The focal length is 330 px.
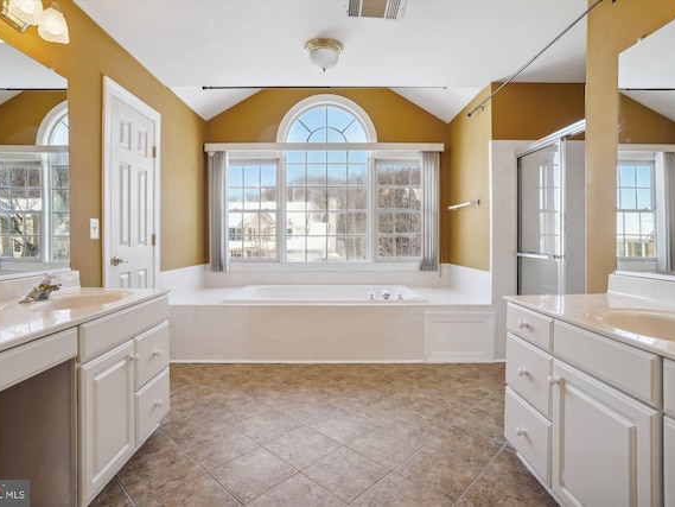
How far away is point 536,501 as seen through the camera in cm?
139

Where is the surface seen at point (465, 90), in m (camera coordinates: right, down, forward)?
(1.23, -1.57, 3.25)

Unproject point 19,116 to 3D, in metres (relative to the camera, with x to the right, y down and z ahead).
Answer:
(-1.49, -0.64, 1.52)

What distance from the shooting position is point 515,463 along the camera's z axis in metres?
1.62

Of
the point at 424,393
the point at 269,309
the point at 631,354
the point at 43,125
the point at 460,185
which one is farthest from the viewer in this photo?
the point at 460,185

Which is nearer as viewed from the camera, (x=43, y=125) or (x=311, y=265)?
(x=43, y=125)

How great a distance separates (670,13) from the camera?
4.75ft

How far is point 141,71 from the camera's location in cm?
254

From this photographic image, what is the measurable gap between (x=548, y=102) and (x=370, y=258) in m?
2.26

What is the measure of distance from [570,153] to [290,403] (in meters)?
2.62

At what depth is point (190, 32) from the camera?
215 cm

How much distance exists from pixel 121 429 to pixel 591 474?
1.75m

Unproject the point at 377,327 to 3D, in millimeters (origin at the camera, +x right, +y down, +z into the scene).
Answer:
(341, 628, 2860)

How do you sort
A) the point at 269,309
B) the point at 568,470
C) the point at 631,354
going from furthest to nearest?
the point at 269,309 > the point at 568,470 > the point at 631,354

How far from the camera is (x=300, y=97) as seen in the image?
392 centimetres

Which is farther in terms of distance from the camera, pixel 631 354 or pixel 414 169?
pixel 414 169

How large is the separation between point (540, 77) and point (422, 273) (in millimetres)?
2149

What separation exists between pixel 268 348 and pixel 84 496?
170cm

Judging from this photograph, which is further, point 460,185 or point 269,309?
point 460,185

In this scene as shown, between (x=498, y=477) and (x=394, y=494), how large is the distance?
50 cm

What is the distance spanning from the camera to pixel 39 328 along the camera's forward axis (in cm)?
100

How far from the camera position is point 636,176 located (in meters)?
1.59

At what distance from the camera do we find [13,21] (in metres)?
1.47
